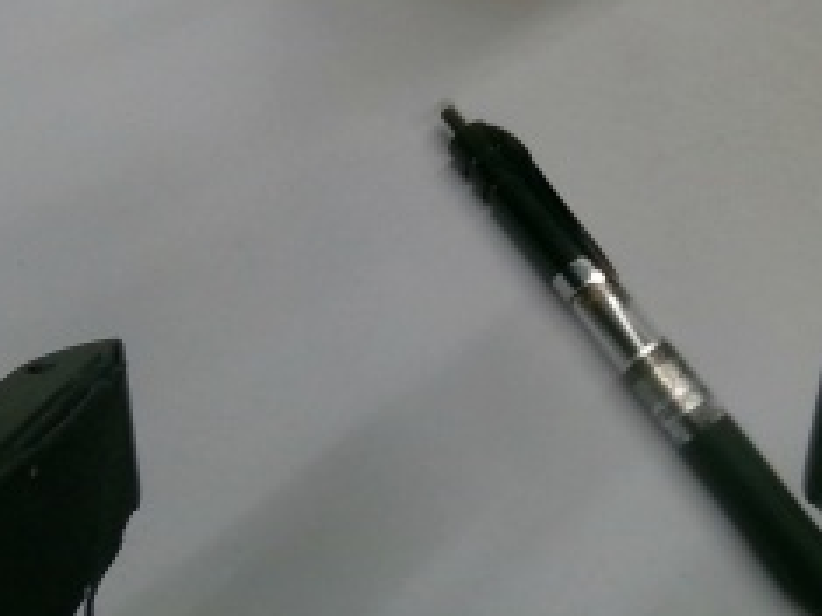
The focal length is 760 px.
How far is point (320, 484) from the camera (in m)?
0.146
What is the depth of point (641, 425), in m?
0.157
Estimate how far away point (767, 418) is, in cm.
16.1
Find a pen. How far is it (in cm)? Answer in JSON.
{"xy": [809, 568], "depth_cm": 13.7}
